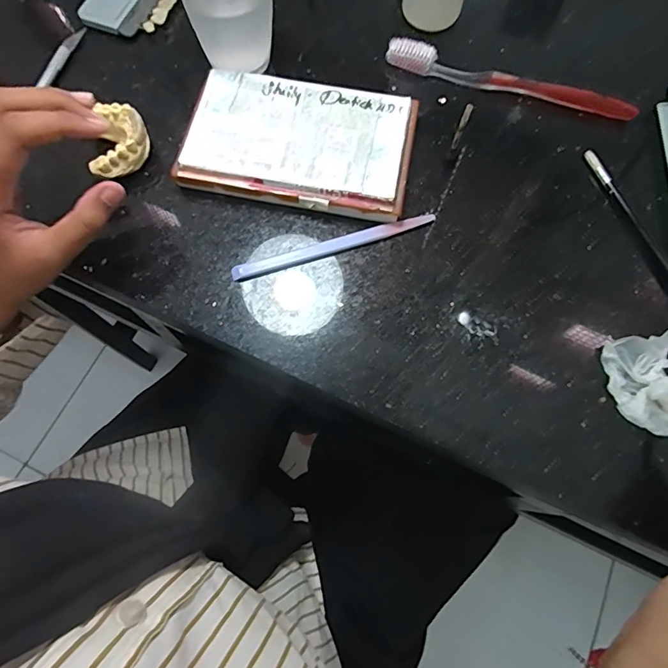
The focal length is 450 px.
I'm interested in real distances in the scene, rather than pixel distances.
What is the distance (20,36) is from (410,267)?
1.419ft

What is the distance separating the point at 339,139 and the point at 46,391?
973 millimetres

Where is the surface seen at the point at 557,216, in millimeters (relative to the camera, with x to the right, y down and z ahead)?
(154, -81, 313)

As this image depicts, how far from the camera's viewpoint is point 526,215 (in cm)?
31.4

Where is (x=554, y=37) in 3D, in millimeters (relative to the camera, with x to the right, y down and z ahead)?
(239, -321, 492)

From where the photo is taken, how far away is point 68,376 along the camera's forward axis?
101.3cm

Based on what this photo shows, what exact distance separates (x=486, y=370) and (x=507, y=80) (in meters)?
0.225

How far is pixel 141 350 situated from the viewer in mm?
984

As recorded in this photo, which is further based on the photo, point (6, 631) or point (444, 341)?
point (444, 341)

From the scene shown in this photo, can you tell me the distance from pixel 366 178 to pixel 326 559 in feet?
1.065

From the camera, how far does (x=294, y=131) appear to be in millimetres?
309

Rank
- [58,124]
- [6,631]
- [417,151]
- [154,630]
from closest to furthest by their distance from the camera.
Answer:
[6,631] → [154,630] → [58,124] → [417,151]

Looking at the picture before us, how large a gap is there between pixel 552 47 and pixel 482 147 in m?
0.279

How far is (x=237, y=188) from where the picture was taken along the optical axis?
0.998ft

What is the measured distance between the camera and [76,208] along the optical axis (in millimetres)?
246

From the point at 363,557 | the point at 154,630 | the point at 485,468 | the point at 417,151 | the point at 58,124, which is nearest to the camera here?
the point at 154,630

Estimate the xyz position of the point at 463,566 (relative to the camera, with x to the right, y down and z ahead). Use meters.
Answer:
(0.125, 0.223, 0.436)

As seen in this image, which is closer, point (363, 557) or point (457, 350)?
point (457, 350)

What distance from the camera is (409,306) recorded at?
29.2 centimetres

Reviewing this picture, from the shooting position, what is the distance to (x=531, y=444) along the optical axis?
10.44 inches

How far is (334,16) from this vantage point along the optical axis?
572mm

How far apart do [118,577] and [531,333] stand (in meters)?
0.263
